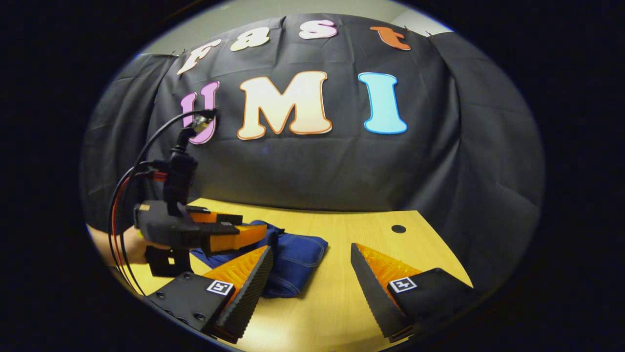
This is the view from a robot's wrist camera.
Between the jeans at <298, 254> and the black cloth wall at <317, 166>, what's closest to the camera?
the jeans
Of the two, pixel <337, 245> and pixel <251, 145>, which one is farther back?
pixel <251, 145>
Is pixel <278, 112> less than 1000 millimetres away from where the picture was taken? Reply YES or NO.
YES
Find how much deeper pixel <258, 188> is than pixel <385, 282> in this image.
561 millimetres
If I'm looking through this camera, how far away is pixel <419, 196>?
574 millimetres
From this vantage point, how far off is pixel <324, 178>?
579 millimetres
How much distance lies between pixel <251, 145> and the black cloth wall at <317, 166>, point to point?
277 millimetres
